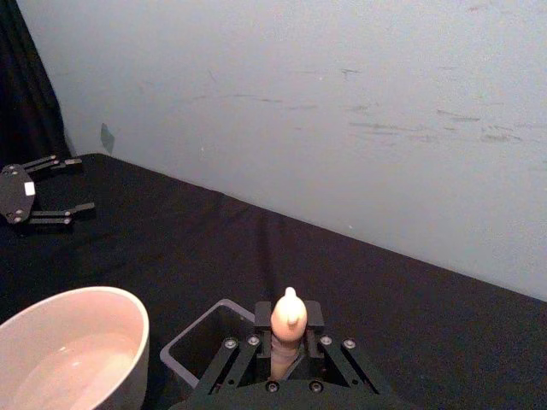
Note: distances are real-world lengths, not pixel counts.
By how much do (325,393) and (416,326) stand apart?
0.275 meters

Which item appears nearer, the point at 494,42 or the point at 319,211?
the point at 494,42

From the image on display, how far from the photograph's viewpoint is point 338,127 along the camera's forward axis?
1.368 feet

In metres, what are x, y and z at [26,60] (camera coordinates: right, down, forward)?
(-0.581, -0.344, 0.788)

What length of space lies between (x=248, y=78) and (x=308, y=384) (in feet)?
1.431

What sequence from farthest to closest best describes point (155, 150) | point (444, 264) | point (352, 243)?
point (155, 150) → point (352, 243) → point (444, 264)

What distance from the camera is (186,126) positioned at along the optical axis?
0.594 meters

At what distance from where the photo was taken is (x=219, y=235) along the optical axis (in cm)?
48.7

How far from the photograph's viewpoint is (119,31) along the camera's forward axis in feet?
1.941

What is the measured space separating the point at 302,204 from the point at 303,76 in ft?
0.600

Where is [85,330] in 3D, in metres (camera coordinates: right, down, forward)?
(-0.171, 0.116, 0.306)

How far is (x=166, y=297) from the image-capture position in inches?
15.10

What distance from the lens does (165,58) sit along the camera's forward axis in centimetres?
55.1

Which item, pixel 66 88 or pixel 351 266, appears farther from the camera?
pixel 66 88

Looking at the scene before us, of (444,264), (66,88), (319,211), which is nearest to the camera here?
(444,264)

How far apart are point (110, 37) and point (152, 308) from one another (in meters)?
0.517

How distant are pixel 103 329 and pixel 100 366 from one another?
0.101 feet

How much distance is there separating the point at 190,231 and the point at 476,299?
37.5 cm

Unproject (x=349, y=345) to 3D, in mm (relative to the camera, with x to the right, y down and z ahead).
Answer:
(30, 55, 132)

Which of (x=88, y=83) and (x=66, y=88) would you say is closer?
(x=88, y=83)

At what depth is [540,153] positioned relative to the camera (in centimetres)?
30.5

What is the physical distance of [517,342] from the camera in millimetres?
309

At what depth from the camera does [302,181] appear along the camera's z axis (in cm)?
48.7
